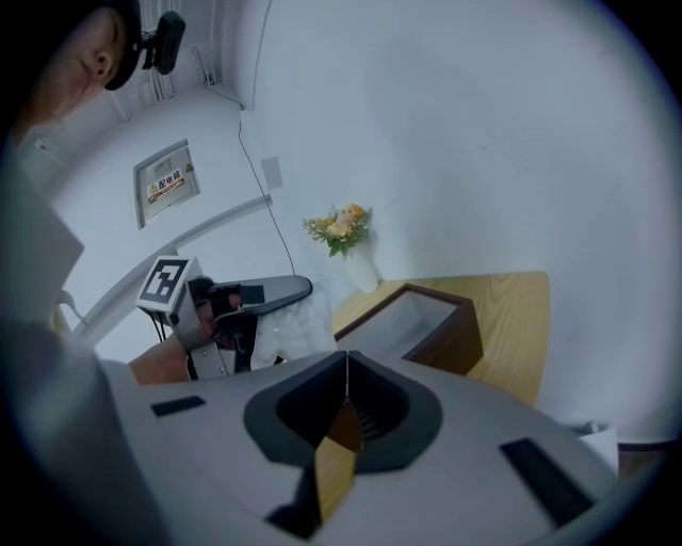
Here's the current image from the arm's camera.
### How far into the scene is the box located at (421, 319), counting from the camera? Use mm. No need to be exact. Digits only.
250

### As seen in the photo, which lies farther from the camera: pixel (394, 308) or pixel (455, 322)?
pixel (394, 308)

### How far would I have to move to get from pixel (445, 273) to pixel (483, 199) in a straight line? Use mm. No need to be exact. Digits only.
196

### What is the depth value of pixel (249, 210)? Use mm. No need to be exact. Digits only.
900

### Need depth of pixel (483, 199) from the camera. Use mm. No need to be exact. Digits only.
217

### how far the box located at (421, 319) from pixel (355, 123)
Use mm. No need to be exact. Digits only.
482

### how far between pixel (249, 210) and pixel (394, 308)
Use mm. No need to be exact. Digits only.
1043

### Tell me how far into the scene pixel (445, 273) sits, measured from the camera. Use mm. No need to be exact. Digits only.
362

